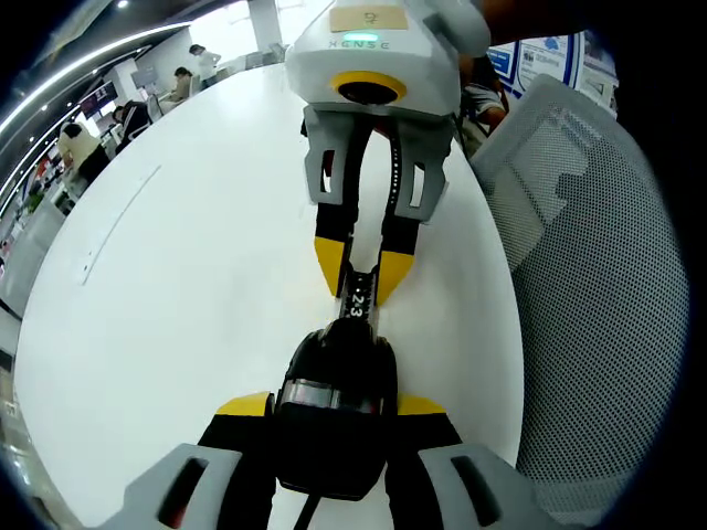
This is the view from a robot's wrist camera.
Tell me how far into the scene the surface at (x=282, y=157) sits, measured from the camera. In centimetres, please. 29.4 cm
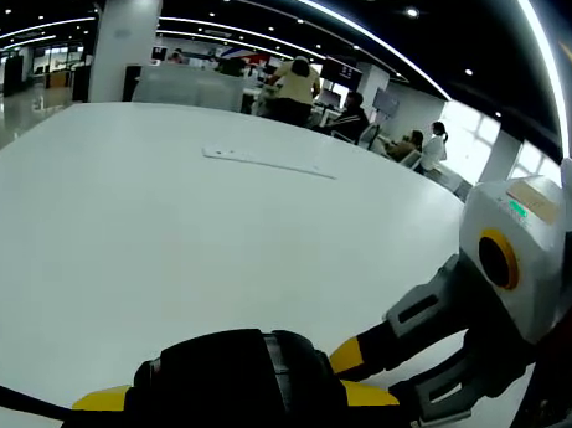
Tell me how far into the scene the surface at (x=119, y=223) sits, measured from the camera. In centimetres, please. 22.9 cm
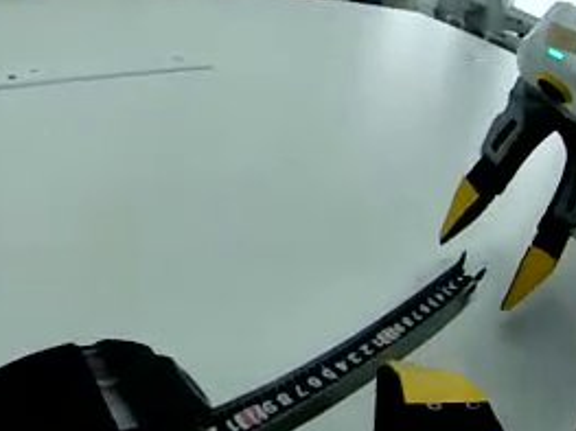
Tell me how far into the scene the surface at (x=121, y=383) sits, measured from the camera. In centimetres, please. 11.2 cm
